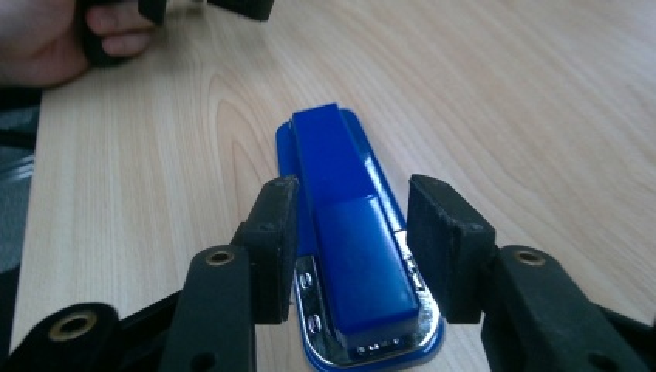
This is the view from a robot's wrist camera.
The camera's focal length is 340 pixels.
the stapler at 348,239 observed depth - 130 millimetres
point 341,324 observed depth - 114 millimetres
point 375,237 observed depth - 129 millimetres
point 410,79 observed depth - 216 millimetres
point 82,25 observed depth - 241 millimetres
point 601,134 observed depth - 180 millimetres
